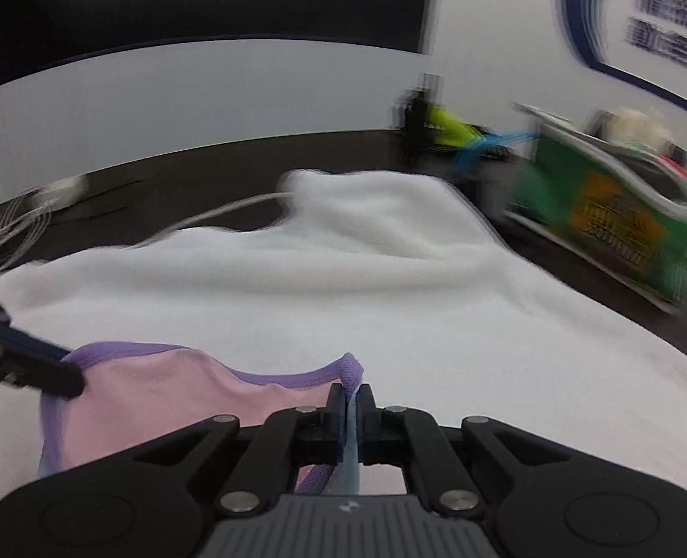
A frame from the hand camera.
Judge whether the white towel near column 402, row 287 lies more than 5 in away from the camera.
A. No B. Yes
B
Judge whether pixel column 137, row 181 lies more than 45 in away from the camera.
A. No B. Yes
A
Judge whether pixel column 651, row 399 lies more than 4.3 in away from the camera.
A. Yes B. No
A
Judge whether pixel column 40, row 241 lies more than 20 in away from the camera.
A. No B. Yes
A
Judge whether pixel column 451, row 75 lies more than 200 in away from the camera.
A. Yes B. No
B
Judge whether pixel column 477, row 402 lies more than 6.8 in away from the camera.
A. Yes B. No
A
